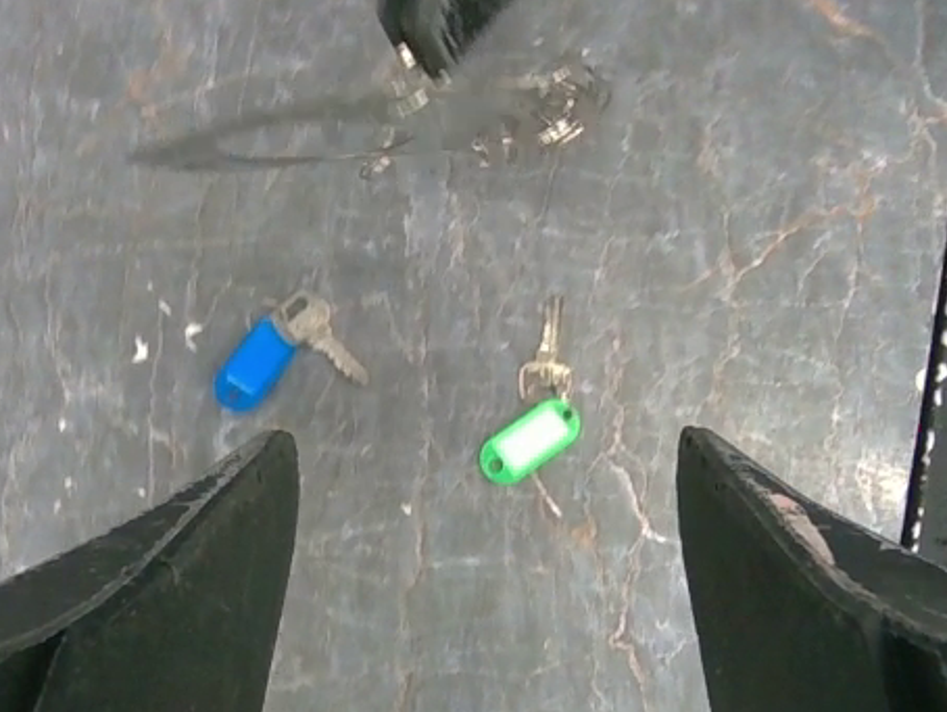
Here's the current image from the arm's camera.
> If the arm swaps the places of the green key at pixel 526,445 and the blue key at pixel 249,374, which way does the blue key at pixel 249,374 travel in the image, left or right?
Right.
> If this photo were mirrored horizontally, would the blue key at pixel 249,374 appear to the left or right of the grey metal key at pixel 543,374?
Right.
